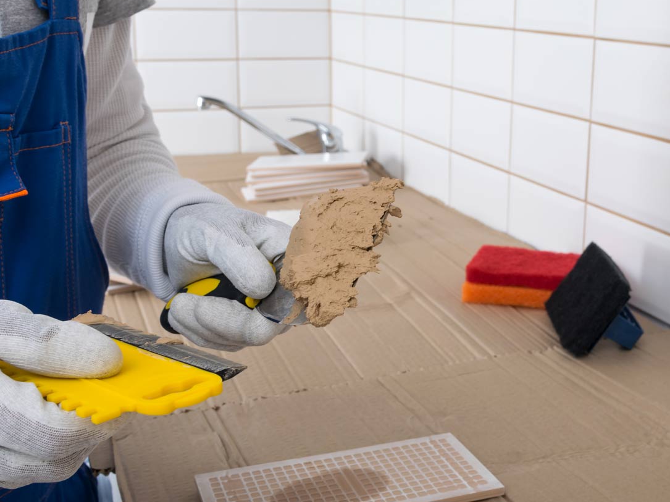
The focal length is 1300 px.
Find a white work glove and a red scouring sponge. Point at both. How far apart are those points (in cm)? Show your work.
White work glove: at (228, 257), depth ≈ 113.9 cm
Red scouring sponge: at (519, 267), depth ≈ 184.5 cm
Offset in the image plane ≈ 30.1 cm
Depth offset = 184.5 - 113.9 = 70.6 cm
Distance = √(offset in the image plane² + depth offset²) = √(30.1² + 70.6²) = 76.7 cm
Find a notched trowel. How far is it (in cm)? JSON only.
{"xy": [138, 376], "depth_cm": 99.3}
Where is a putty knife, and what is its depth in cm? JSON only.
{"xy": [231, 292], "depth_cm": 116.1}
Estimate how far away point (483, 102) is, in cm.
227.4
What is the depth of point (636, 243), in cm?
183.1
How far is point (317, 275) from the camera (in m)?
1.127
